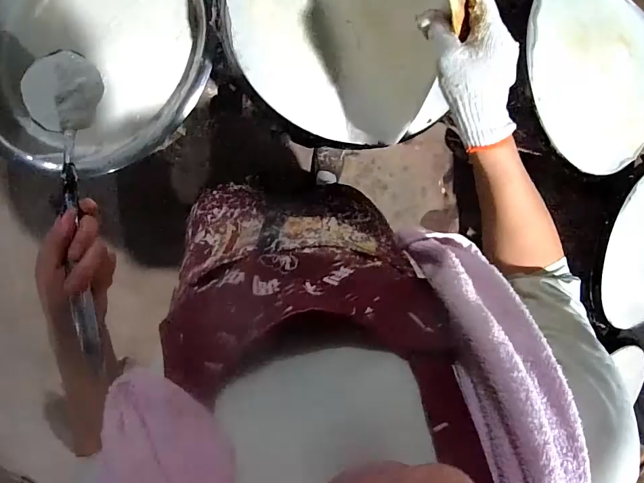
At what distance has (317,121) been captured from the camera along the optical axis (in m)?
0.570

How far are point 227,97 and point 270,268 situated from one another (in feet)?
3.435

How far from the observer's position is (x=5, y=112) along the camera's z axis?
24.47 inches

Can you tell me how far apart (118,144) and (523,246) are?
0.727m

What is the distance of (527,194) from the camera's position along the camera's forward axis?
0.369 meters

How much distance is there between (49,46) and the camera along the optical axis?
23.59 inches

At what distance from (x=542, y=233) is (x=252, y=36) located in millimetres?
444

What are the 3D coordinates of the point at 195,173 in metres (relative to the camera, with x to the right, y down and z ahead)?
(-0.399, -0.214, 1.268)

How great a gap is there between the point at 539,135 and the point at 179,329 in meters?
0.663

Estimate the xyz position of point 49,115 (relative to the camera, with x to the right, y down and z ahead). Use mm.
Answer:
(-295, -134, 368)

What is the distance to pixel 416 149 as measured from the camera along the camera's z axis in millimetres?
1409

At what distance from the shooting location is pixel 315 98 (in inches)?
22.00

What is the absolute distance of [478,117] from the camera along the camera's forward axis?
33.4cm

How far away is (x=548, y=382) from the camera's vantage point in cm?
22.3

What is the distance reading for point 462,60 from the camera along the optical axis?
0.317 m

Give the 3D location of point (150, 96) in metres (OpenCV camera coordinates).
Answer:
(-0.316, -0.267, 0.694)
